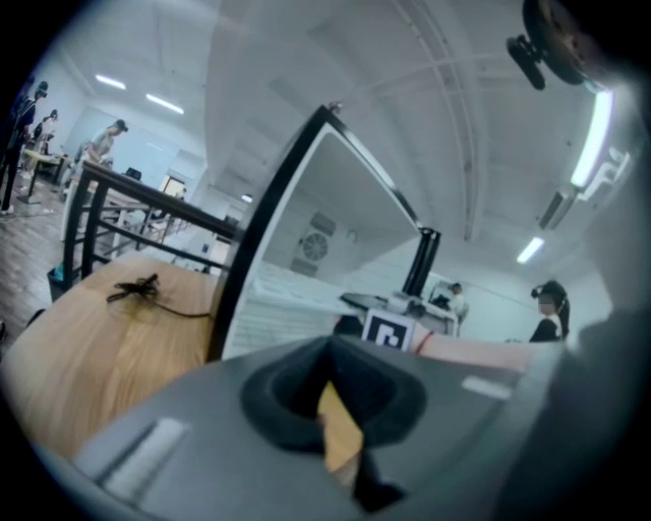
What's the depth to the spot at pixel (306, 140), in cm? 17 centimetres.
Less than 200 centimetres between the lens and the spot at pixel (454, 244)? No.
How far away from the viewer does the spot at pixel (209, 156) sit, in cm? 269 centimetres.
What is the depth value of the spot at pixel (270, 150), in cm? 318 centimetres.
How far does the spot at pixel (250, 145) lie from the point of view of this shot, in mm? 3032 millimetres.
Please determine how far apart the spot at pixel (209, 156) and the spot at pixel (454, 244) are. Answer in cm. 698 centimetres.
